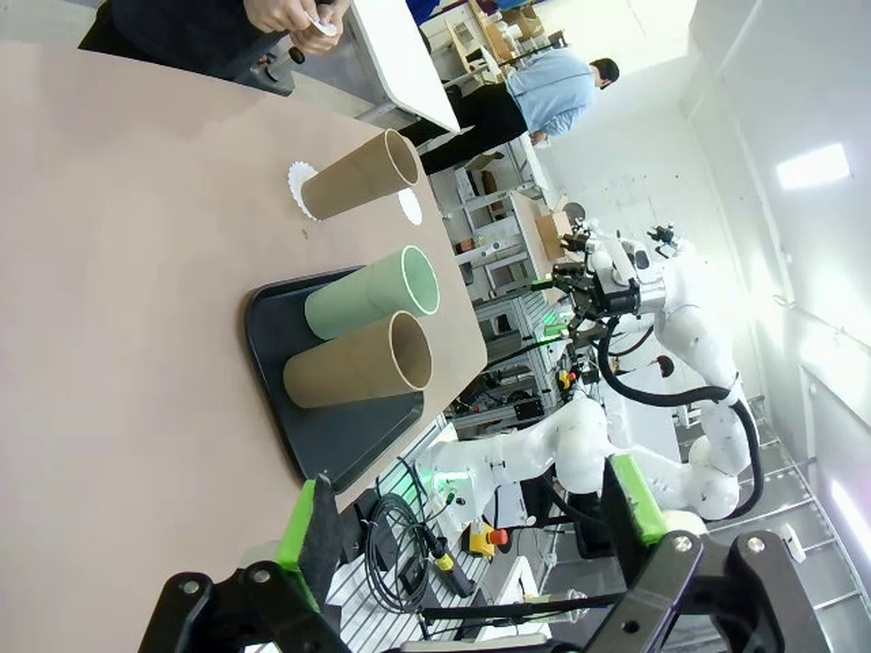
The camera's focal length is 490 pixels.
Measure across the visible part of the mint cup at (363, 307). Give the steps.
Physical size: about 17.1 cm
Opposite edges: (315, 331), (433, 273)
Apparent size = sqrt((433 - 315)^2 + (331 - 273)^2) = 131 px
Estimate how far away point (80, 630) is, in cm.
25.6
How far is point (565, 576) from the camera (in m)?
3.88
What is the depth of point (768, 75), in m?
2.89
